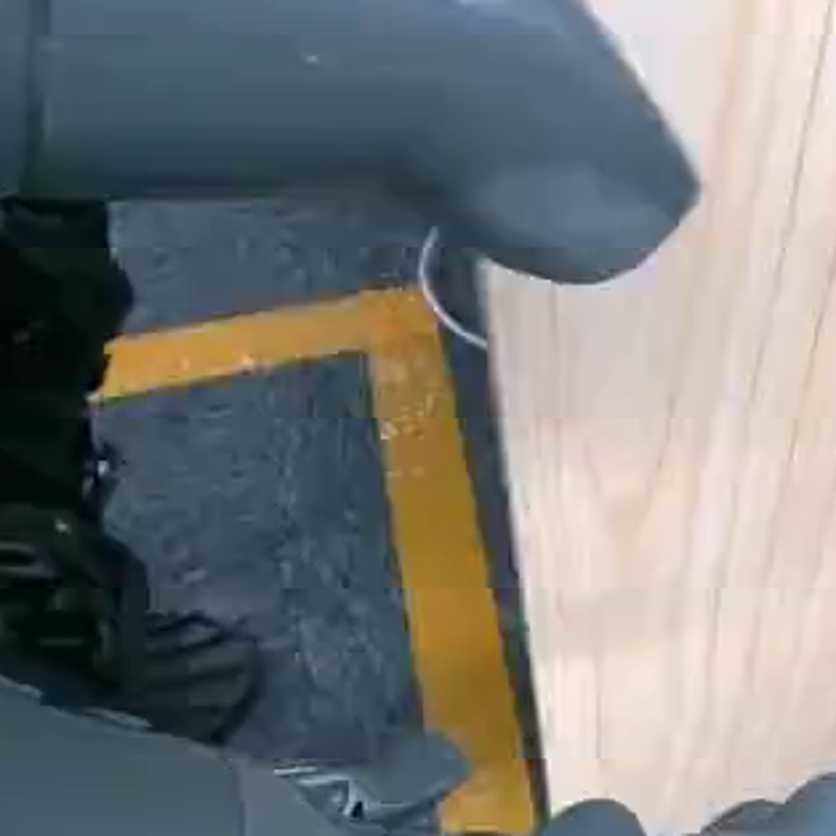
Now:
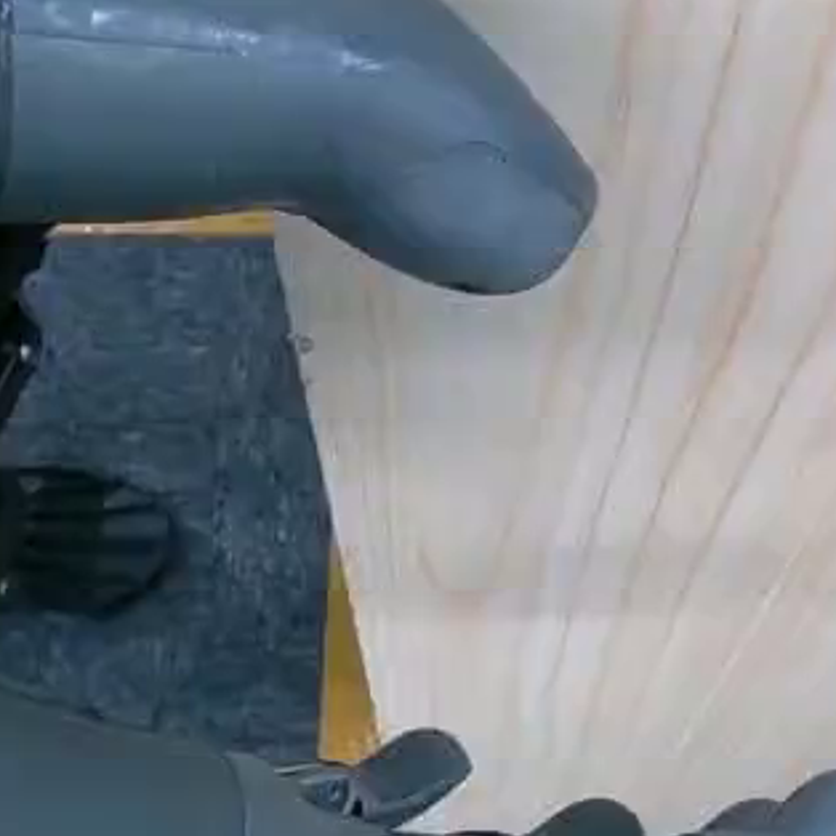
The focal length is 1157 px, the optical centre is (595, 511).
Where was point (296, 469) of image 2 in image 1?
[364, 573]
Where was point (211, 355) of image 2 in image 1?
[258, 483]
